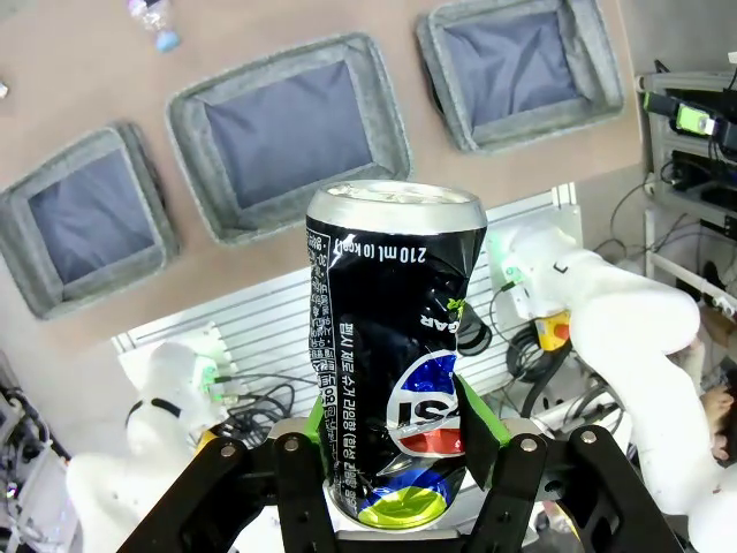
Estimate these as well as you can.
The crushed black Pepsi can at pixel 392,345 closer than 0.088 m to the lens? Yes or no? no
What depth would a depth sensor at the camera report for the point at 293,297, in meters? 0.814 m
i need the depth for the point at 280,391
(in meters) 0.886 m
